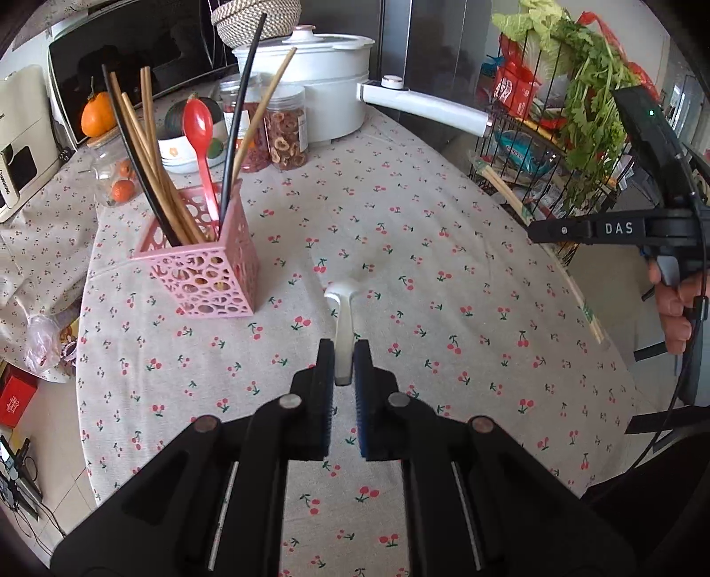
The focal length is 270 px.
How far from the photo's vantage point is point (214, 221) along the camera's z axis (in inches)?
7.83

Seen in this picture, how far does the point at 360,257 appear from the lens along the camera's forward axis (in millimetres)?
280

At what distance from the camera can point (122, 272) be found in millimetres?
257

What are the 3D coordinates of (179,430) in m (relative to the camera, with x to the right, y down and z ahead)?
(-0.135, 0.125, 0.170)

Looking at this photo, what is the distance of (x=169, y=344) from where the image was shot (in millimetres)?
216

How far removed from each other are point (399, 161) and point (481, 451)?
16.17 inches

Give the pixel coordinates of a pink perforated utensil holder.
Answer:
(208, 271)

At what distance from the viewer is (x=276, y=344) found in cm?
22.3

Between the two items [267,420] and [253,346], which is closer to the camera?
[267,420]

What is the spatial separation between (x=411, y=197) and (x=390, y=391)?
303 millimetres

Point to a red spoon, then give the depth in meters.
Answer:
(199, 128), 0.171 meters

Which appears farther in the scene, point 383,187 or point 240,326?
point 383,187

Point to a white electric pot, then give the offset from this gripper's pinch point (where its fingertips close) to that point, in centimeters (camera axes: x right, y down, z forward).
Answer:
[311,69], offset (-4.3, -32.1, 16.1)

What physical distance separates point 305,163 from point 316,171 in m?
0.03

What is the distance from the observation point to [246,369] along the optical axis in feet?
0.68

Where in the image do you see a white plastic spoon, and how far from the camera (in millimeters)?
(345, 311), 141 millimeters

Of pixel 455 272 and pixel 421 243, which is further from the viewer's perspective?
pixel 421 243

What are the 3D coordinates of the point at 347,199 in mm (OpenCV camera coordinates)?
(6, -101, 335)

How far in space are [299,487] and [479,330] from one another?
0.20m

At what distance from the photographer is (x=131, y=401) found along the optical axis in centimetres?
17.8

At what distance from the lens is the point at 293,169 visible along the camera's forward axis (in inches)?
14.66
